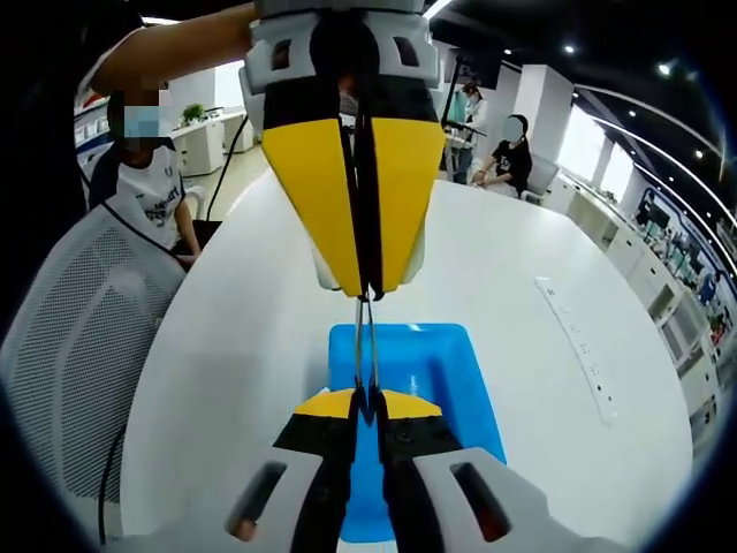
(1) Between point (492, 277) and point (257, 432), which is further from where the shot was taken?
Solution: Point (492, 277).
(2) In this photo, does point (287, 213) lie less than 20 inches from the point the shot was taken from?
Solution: Yes.
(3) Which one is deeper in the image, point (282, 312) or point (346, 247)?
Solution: Point (282, 312).
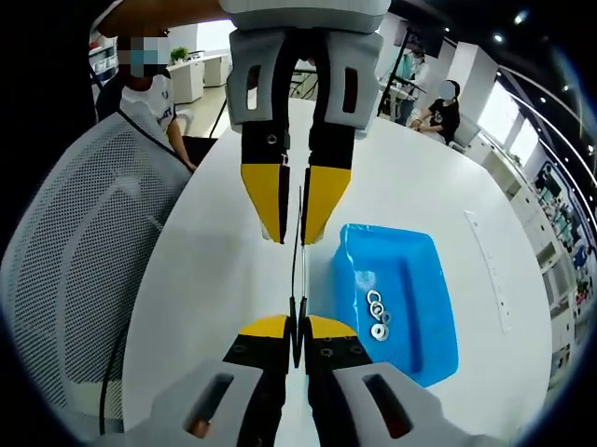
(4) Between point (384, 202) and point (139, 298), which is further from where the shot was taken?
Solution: Point (384, 202).
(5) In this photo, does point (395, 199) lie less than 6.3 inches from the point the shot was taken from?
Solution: No.
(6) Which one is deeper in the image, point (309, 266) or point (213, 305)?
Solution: Point (309, 266).
